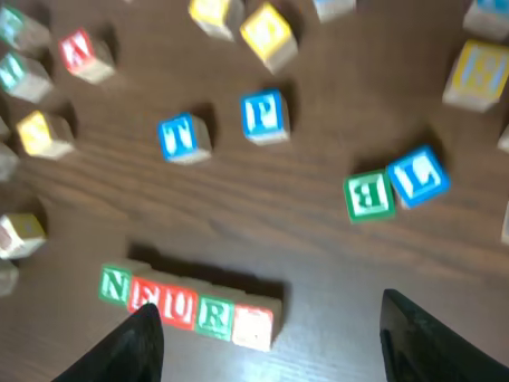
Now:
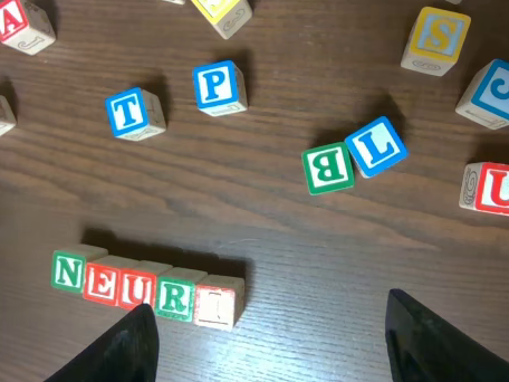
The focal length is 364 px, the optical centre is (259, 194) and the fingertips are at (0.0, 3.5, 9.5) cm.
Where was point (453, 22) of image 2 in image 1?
[497, 60]
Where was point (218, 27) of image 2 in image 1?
[266, 61]
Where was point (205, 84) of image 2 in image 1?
[253, 113]
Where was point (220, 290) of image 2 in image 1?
[258, 311]
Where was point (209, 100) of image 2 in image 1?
[255, 128]
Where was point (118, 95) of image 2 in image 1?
[170, 121]
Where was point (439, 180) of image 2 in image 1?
[481, 212]
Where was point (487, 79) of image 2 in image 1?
out of view
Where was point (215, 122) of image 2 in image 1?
[260, 149]
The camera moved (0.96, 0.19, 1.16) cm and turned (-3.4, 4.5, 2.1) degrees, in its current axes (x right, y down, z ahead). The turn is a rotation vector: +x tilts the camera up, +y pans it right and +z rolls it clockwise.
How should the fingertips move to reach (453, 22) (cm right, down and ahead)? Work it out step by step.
Same point in image 1: (497, 60)
Lens distortion: small
With the camera's turn undone = (497, 60) rotated by (3.4, -4.5, -2.1) degrees = (458, 34)
Disparity in y = 34 − 22 = 12 px
Pixels from centre = 34 − 194 = -160 px
Depth = (focal length × move down − pixels from centre × move ahead) / disparity = (364 × 0.19 − (-160) × 1.16) / 12 = (69.16 − (-185.6)) / 12 = 254.76 / 12 = 21.2 cm
Right of the camera ≈ 11.5 cm
Down from the camera ≈ -10.1 cm
Offset = (right, down, depth) − fingertips = (11.5, -10.1, 21.2) − (0.0, 3.5, 9.5) = (11.5, -13.6, 11.7) cm
Between the fingers? no
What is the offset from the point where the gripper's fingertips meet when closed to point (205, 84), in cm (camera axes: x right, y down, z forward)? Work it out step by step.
Same point in image 1: (253, 113)
Lens distortion: small
With the camera's turn undone = (253, 113) rotated by (3.4, -4.5, -2.1) degrees = (221, 90)
Disparity in x = 221 − 205 = 16 px
Pixels from centre = 221 − 259 = -38 px
Depth = (focal length × move right − pixels from centre × move ahead) / disparity = (364 × 0.96 − (-38) × 1.16) / 16 = (349.44 − (-44.08)) / 16 = 393.52 / 16 = 24.6 cm
Right of the camera = (x − centre x) × depth / focal length = (205 − 259) × 24.6 / 364 = -3.6 cm
Down from the camera = (y − centre y) × depth / focal length = (84 − 194) × 24.6 / 364 = -7.4 cm
Offset = (right, down, depth) − fingertips = (-3.6, -7.4, 24.6) − (0.0, 3.5, 9.5) = (-3.6, -10.9, 15.1) cm
Between the fingers? no
